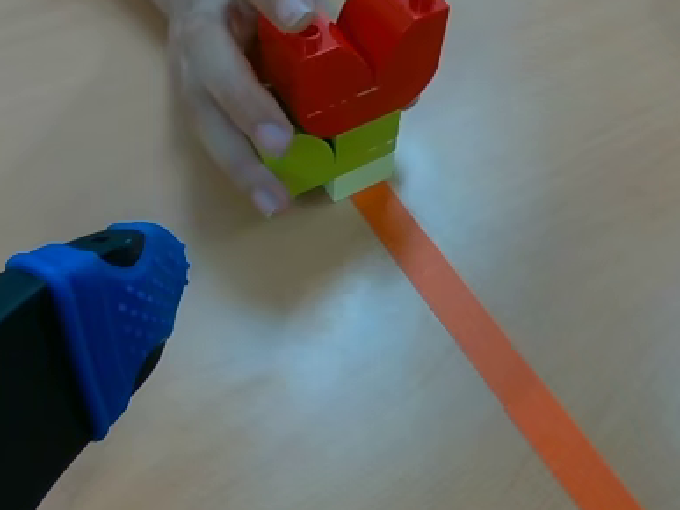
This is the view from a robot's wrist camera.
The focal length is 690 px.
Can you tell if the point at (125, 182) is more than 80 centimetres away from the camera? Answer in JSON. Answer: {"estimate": false}
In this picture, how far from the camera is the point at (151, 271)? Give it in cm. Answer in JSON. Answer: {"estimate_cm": 10.1}
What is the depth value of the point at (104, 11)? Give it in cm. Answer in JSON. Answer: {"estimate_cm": 35.2}
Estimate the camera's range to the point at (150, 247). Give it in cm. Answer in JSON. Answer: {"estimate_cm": 10.1}
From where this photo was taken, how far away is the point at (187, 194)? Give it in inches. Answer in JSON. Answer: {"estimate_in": 12.0}
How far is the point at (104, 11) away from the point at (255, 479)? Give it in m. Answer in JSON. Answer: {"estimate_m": 0.242}
